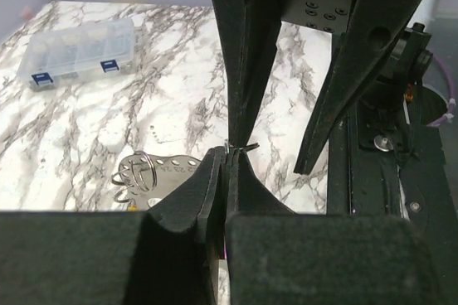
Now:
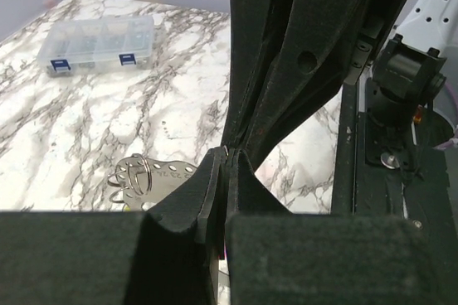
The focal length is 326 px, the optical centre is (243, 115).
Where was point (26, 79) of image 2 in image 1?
[10, 97]
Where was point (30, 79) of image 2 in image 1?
[13, 95]
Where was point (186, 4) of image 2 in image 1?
[166, 2]
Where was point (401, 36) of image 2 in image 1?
hidden
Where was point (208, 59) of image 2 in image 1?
[192, 56]
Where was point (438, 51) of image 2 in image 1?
[423, 26]
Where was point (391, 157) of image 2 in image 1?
[384, 140]
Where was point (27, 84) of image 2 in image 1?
[11, 101]
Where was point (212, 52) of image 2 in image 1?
[196, 49]
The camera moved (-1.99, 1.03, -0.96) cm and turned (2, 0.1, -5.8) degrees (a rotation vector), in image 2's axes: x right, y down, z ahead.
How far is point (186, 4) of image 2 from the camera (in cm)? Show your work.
Same point in image 1: (166, 2)
Lens distortion: small
Corrected for the turn = (166, 2) rotated by (-2, -0.1, 5.8) degrees = (177, 7)
Disparity in x = 177 - 186 = -9 px, too small to triangulate
Estimated depth ≈ 82.3 cm
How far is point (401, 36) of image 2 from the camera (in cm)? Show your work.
Same point in image 1: hidden, so can't triangulate
Estimated depth ≈ 42.2 cm
